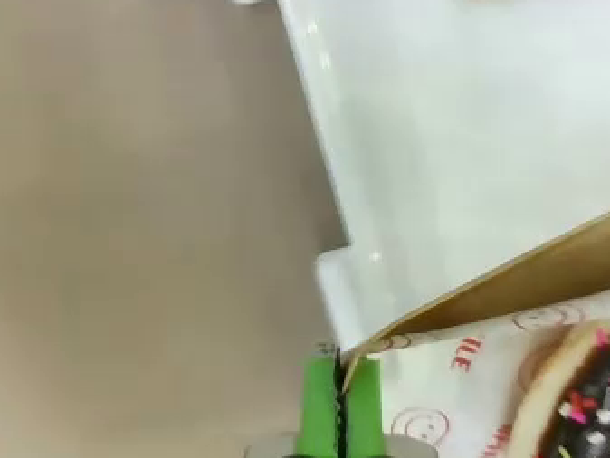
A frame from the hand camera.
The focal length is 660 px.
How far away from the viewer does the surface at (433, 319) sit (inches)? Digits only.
6.6

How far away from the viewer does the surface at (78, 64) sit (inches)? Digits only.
9.8

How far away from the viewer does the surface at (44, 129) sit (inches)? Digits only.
10.2

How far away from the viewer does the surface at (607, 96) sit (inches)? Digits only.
9.5

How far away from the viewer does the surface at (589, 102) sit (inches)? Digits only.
9.6

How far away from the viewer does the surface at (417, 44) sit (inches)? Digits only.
9.3

